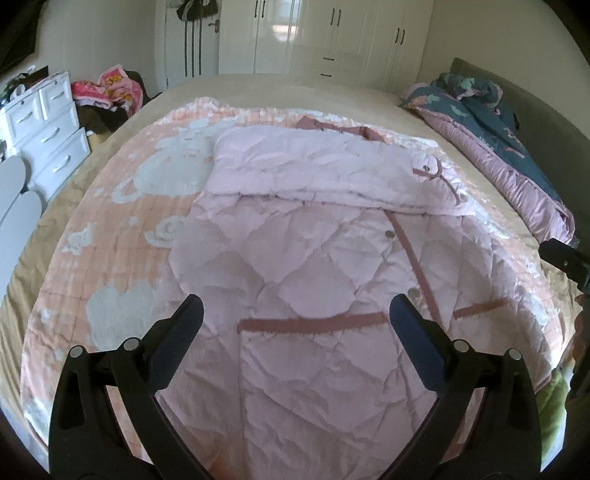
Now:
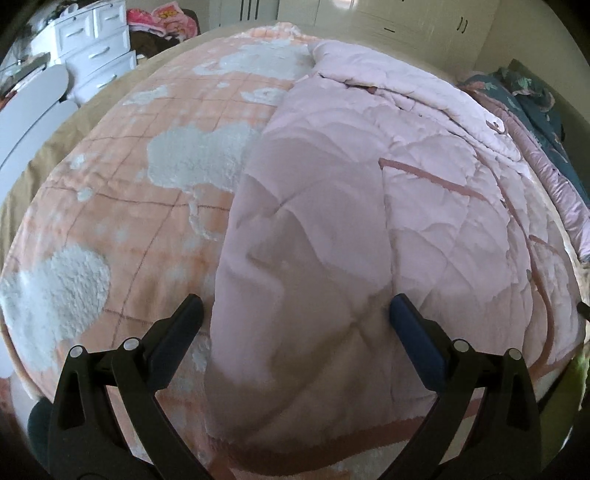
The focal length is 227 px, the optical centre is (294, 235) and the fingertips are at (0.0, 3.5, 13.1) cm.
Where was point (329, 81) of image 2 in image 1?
[220, 199]
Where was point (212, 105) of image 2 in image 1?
[123, 257]
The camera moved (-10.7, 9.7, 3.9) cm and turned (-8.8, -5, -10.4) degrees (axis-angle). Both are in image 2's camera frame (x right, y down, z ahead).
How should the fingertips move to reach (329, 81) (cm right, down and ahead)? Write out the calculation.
In image 1: (220, 199)
Lens distortion: too large to triangulate
Estimated depth ≈ 24.3 cm
Right of the camera ≈ 4.6 cm
Down from the camera ≈ -19.9 cm
From the fingertips = (right, down, depth) - fingertips = (4.6, -19.9, 24.3) - (0.0, 3.5, 13.1) = (4.6, -23.4, 11.2) cm
Between the fingers? no
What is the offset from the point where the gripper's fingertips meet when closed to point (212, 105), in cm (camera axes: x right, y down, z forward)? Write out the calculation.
In image 1: (123, 257)
Lens distortion: too large to triangulate
Estimated depth ≈ 20.9 cm
Right of the camera ≈ -9.0 cm
Down from the camera ≈ -14.2 cm
From the fingertips = (right, down, depth) - fingertips = (-9.0, -14.2, 20.9) - (0.0, 3.5, 13.1) = (-9.0, -17.7, 7.8) cm
Between the fingers? no
